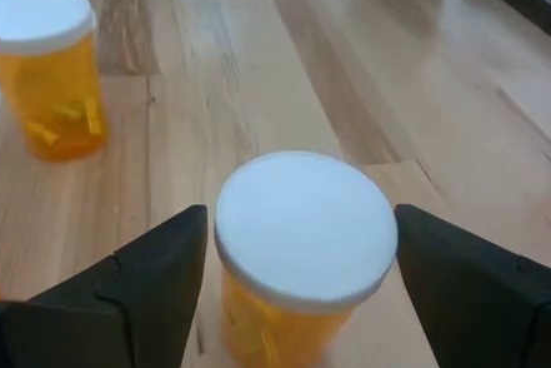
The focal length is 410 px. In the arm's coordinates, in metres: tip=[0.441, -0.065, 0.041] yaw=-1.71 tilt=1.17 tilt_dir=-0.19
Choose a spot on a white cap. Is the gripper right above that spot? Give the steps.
White cap: at (306, 227)
Going straight down, the gripper lands at: (301, 219)
Error right in the picture ≈ -0.001 m
Error up in the picture ≈ -0.008 m
Picture right, in the arm's axes = (cos(yaw), sin(yaw)) = (cos(-1.71), sin(-1.71)) = (-0.139, -0.990)
Picture up, in the arm's axes = (-sin(yaw), cos(yaw)) = (0.990, -0.139)
Move = error right × picture right + error up × picture up = -0.001 × (-0.139, -0.990) + (-0.008) × (0.990, -0.139) = (-0.008, 0.002) m
New position = tip + move = (0.441, -0.065) + (-0.008, 0.002) = (0.433, -0.063) m
Distance to move = √((-0.008)² + 0.002²) = 0.008 m
Lined up (within 0.02 m)? 0.008 < 0.02, so yes
